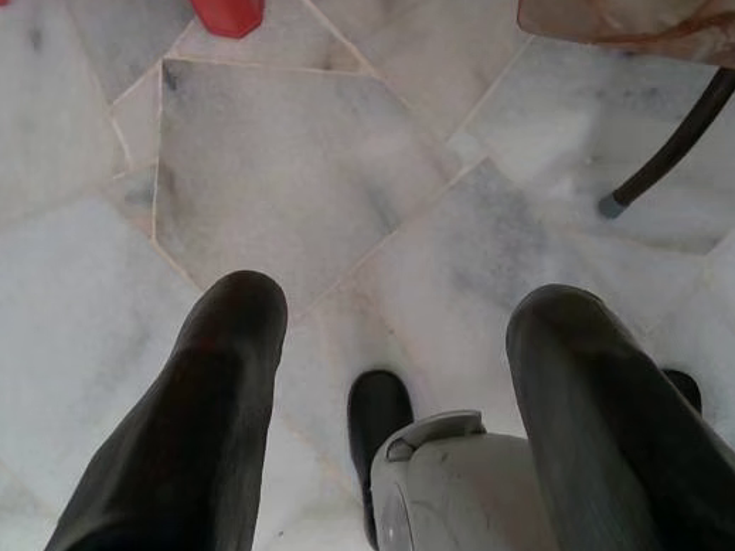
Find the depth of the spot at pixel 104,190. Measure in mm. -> 653 mm
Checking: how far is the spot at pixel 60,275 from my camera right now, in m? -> 0.646 m
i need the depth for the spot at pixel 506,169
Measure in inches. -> 26.4 in
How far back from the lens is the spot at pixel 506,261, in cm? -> 66.2 cm
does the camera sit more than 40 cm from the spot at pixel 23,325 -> yes
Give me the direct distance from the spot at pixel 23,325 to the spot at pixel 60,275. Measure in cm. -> 7.0 cm
